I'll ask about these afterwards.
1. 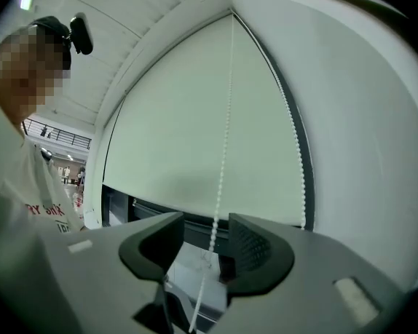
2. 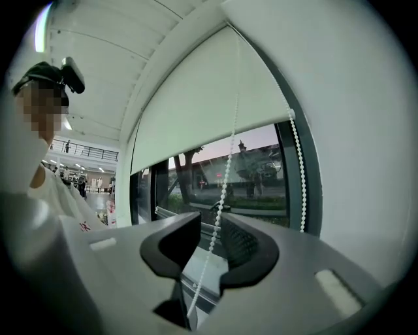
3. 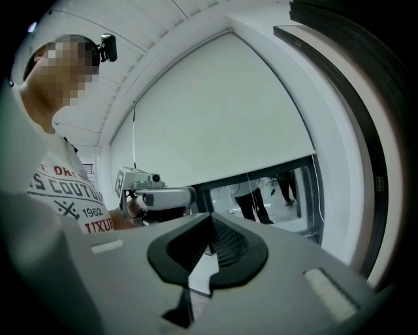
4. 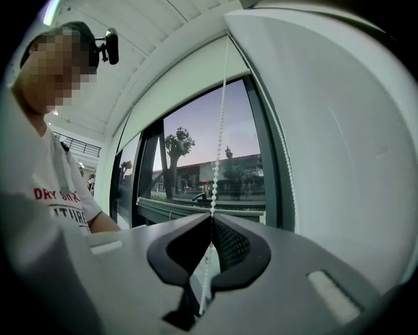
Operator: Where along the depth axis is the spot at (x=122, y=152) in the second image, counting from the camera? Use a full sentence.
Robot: The spot at (x=122, y=152) in the second image appears at a camera distance of 90.4 in.
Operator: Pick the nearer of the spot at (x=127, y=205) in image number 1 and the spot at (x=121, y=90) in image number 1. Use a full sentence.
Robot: Of the spot at (x=127, y=205) in image number 1 and the spot at (x=121, y=90) in image number 1, the camera is closer to the spot at (x=127, y=205) in image number 1.
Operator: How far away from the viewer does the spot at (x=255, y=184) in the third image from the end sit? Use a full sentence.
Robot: The distance from the camera to the spot at (x=255, y=184) in the third image from the end is 11.3 in.
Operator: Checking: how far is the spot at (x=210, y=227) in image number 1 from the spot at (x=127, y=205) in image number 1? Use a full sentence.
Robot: The distance of the spot at (x=210, y=227) in image number 1 from the spot at (x=127, y=205) in image number 1 is about 24.3 in.
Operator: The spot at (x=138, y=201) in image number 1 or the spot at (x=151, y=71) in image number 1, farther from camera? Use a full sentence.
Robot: Depth comparison of the spot at (x=138, y=201) in image number 1 and the spot at (x=151, y=71) in image number 1: the farther is the spot at (x=151, y=71) in image number 1.
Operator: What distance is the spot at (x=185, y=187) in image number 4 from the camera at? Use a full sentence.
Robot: The spot at (x=185, y=187) in image number 4 has a depth from the camera of 17.6 in.
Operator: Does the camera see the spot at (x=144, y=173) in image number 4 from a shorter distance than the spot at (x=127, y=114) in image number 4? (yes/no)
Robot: Yes
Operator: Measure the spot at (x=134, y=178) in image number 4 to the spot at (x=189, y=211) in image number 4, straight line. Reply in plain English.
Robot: Straight-line distance, the spot at (x=134, y=178) in image number 4 to the spot at (x=189, y=211) in image number 4: 21.1 in.
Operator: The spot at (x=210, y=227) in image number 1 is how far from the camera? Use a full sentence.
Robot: Measured from the camera, the spot at (x=210, y=227) in image number 1 is 13.8 in away.
